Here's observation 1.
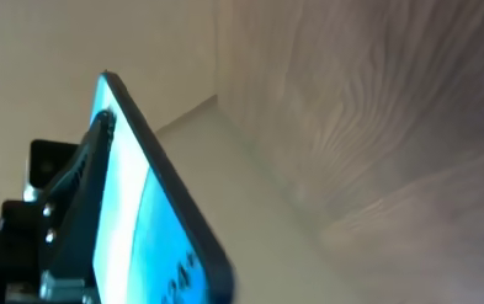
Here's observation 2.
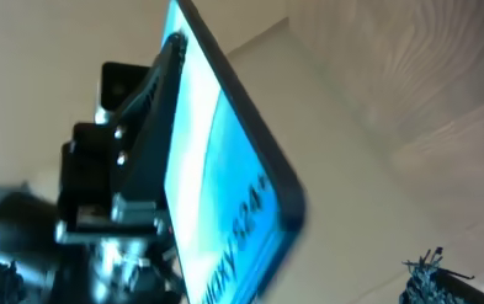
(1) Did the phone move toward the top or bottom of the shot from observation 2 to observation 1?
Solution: Bottom.
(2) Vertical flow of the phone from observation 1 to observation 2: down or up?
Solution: Up.
